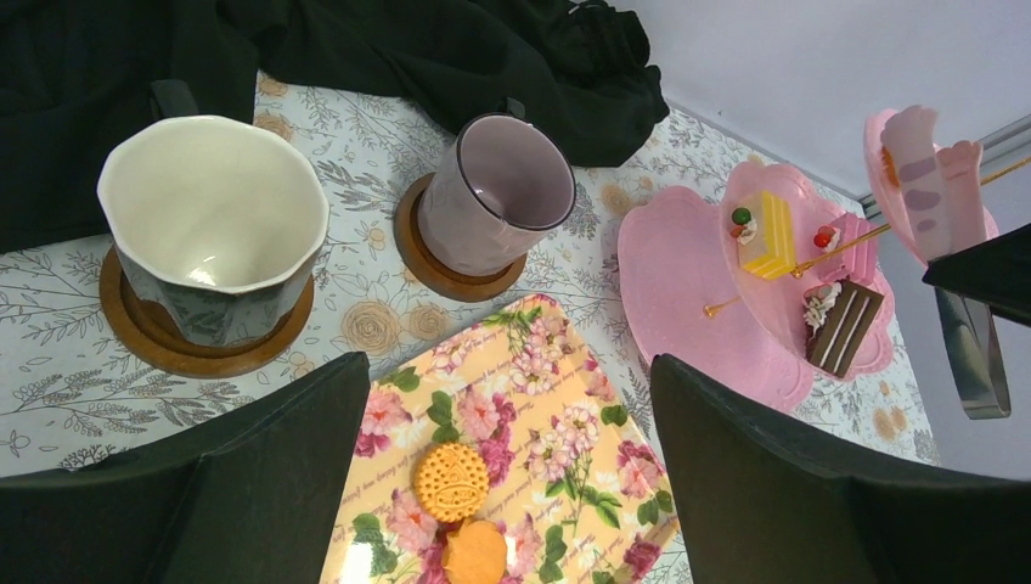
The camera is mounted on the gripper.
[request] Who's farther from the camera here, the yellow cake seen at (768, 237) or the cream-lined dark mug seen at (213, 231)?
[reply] That would be the yellow cake.
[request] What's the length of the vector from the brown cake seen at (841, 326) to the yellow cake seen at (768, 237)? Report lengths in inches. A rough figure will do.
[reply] My estimate is 3 in.
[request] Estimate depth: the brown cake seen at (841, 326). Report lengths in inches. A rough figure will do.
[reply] The depth is 15 in.
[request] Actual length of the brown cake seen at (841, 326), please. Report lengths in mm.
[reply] It's 68 mm long.
